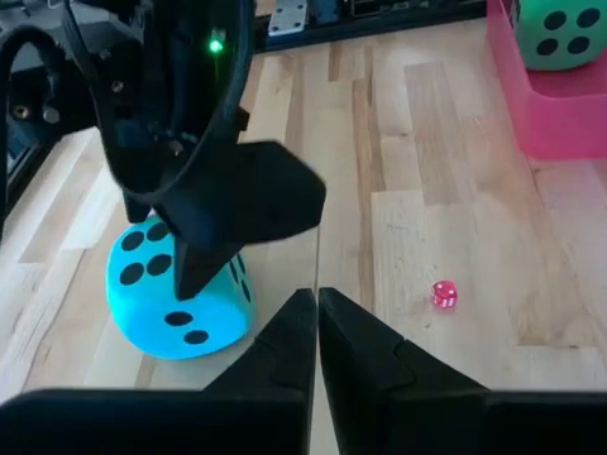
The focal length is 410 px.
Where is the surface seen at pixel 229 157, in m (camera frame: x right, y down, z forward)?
(-0.030, -0.028, 0.161)

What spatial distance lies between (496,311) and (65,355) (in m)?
0.33

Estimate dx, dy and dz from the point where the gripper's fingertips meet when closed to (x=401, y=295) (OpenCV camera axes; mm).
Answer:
(67, 29, 193)

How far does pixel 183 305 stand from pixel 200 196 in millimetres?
120

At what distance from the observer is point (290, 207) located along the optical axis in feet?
0.55

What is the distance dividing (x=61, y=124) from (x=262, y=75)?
1.342 feet

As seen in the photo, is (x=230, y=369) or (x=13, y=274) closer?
(x=230, y=369)

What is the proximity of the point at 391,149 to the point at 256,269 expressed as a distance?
0.580ft

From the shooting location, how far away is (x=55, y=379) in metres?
0.30

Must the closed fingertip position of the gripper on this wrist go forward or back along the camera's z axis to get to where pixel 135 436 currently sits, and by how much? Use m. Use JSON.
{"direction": "back", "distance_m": 0.076}

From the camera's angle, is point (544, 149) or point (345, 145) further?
point (345, 145)

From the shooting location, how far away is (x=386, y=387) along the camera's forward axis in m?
0.06

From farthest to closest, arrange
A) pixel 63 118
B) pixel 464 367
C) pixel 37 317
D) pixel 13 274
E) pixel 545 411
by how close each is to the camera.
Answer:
pixel 13 274 > pixel 37 317 > pixel 464 367 > pixel 63 118 > pixel 545 411

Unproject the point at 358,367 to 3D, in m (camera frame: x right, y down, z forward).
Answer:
(0.009, 0.024, 0.070)

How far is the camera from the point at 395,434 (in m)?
0.06

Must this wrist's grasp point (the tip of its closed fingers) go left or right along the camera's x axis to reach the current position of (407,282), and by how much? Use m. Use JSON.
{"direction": "right", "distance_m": 0.073}

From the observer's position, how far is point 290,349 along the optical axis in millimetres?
69

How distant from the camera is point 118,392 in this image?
0.03 meters

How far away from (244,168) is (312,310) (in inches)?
3.33

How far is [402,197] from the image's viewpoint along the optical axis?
14.17 inches

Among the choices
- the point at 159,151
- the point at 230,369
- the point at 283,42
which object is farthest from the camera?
the point at 283,42

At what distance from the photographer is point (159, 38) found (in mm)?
171

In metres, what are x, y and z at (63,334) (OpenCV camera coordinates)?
(-0.202, 0.090, 0.331)

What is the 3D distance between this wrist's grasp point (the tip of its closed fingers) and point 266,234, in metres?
0.06

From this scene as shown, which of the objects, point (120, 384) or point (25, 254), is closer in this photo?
point (120, 384)

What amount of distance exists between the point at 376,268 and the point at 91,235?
281 mm

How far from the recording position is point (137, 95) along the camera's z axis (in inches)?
6.88
